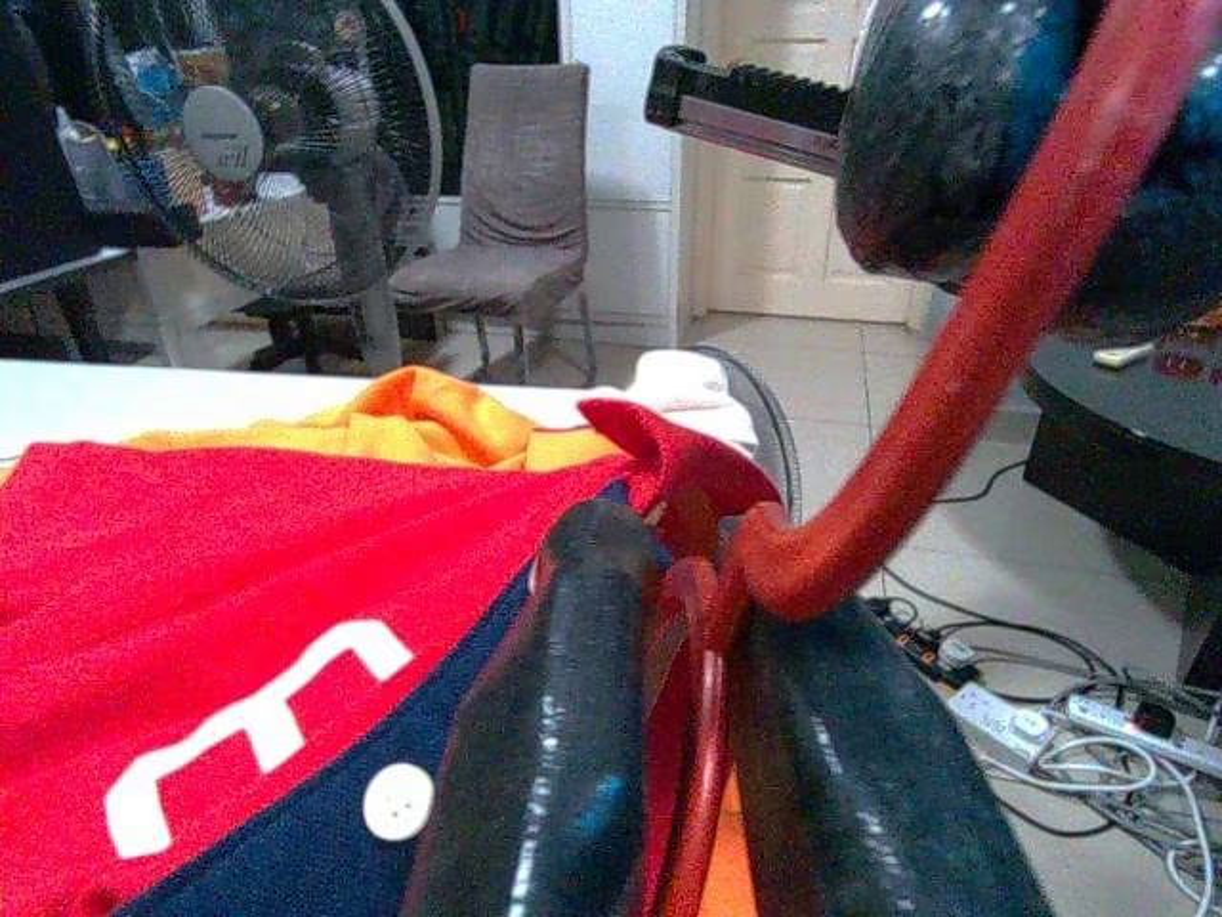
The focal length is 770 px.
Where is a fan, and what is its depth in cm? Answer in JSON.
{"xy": [273, 115], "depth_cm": 85.7}
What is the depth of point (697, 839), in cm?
7.4
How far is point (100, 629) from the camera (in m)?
0.227
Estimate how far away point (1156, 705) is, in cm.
118.1
